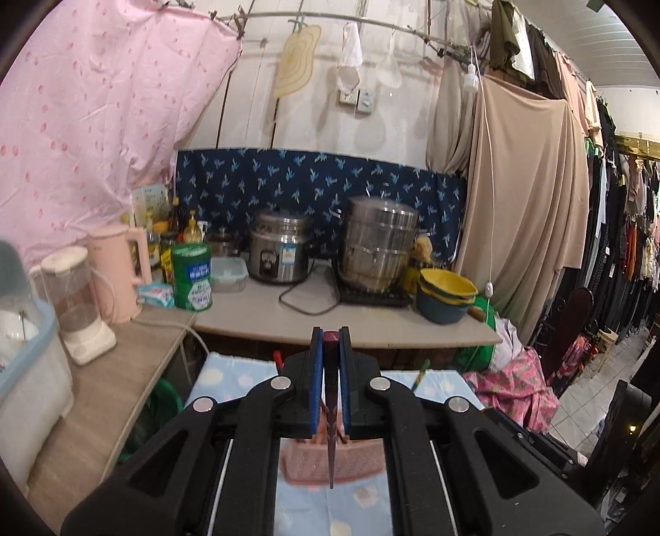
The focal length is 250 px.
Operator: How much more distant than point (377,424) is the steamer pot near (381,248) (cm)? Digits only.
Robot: 77.8
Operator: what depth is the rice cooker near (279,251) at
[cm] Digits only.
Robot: 89.8
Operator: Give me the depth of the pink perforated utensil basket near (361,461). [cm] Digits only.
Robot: 29.3
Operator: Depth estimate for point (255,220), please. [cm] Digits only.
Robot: 91.8
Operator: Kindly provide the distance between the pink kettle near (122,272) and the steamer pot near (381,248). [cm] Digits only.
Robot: 79.2
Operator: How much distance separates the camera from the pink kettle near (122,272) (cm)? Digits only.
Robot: 48.5
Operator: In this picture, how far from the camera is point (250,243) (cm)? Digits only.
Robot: 93.9
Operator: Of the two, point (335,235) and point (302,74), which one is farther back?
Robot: point (335,235)
